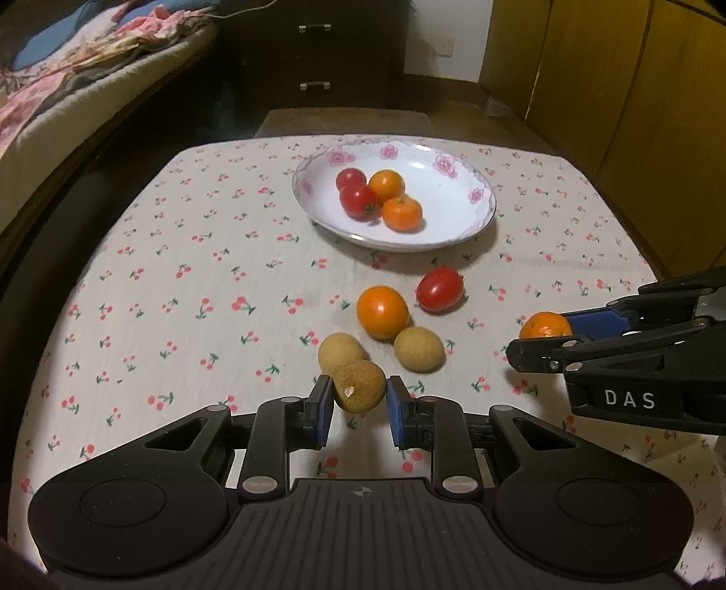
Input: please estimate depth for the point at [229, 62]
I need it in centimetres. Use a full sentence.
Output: The z-distance from the camera to the point at [229, 62] is 78.2cm.
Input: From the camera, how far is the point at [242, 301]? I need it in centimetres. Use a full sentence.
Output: The point at [242, 301] sits 24.2cm from the camera.
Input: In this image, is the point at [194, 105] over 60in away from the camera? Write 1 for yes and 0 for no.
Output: 0
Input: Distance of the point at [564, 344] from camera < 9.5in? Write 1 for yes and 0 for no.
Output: 1
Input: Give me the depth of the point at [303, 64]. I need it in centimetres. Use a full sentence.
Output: The camera is separated from the point at [303, 64] by 83.6cm.
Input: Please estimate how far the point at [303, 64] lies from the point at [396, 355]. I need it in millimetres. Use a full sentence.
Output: As the crow flies, the point at [303, 64] to the point at [396, 355] is 1013mm.
